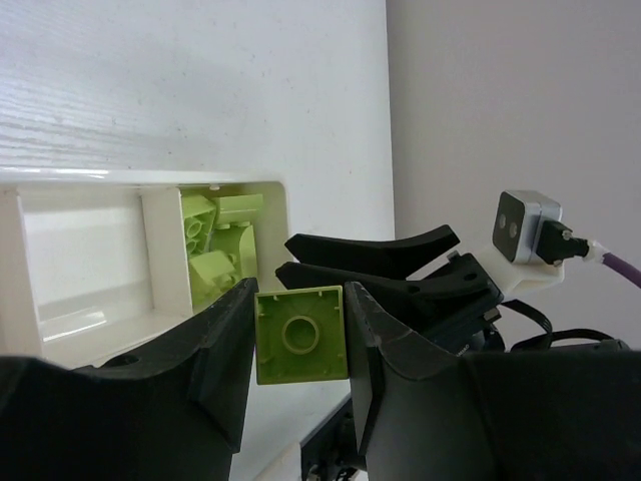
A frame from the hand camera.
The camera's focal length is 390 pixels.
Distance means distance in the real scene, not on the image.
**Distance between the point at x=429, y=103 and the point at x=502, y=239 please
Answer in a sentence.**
I'd say 50.5 centimeters.

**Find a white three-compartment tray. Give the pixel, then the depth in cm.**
x=90, y=180, 17.4 centimeters

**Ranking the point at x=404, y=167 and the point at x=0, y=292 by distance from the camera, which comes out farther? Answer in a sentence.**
The point at x=404, y=167 is farther.

